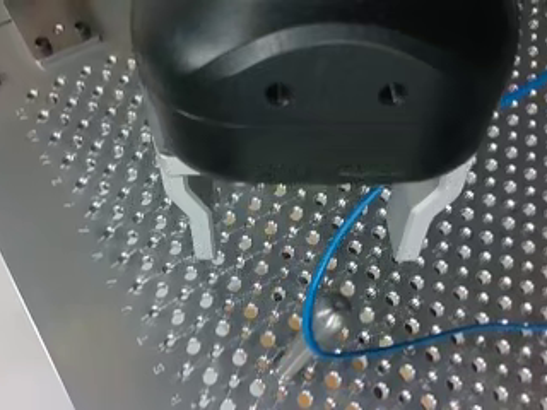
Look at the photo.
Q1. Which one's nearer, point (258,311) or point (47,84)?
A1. point (258,311)

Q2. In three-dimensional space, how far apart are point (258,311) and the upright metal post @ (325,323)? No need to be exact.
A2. 0.16m

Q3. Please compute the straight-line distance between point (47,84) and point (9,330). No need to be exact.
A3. 0.17m

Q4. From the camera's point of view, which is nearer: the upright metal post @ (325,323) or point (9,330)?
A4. the upright metal post @ (325,323)

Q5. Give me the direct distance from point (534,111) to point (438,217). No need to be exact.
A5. 0.13m

